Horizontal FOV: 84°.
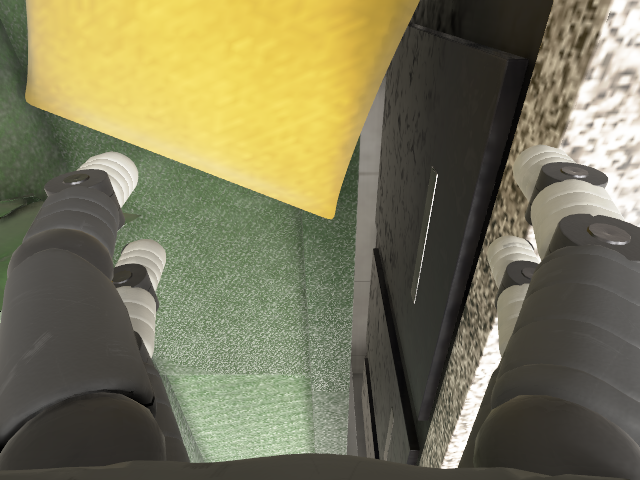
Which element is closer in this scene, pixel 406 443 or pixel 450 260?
pixel 450 260

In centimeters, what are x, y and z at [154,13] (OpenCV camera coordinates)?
(-17.7, -24.2, 37.9)

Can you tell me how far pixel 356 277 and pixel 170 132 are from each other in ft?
3.773

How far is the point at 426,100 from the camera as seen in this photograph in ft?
1.860

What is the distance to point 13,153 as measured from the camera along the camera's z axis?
0.507m

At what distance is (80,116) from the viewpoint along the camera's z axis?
0.503 m

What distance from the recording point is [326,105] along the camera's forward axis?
427mm

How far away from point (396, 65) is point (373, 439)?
1255mm

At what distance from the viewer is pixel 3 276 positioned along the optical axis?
39.7 cm

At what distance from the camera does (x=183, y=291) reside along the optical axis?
0.772m

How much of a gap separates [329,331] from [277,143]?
0.490 metres

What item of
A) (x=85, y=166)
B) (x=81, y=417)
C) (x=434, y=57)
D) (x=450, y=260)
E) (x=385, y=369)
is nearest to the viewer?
(x=81, y=417)

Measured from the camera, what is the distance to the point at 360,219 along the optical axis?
4.462ft

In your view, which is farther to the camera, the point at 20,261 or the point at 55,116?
the point at 55,116

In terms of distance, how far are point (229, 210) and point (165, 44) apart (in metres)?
0.307

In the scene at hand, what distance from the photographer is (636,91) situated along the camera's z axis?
0.212 metres

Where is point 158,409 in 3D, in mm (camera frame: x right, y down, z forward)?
(-39, 41, 85)

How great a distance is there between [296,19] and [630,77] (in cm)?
29.7

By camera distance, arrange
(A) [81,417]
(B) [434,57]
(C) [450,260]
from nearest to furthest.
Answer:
(A) [81,417] < (C) [450,260] < (B) [434,57]

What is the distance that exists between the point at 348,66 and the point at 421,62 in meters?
0.255

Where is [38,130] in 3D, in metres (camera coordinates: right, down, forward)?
(-0.437, -0.170, 0.551)

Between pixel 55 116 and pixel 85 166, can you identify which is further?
pixel 55 116

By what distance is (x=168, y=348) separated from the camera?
88.1cm
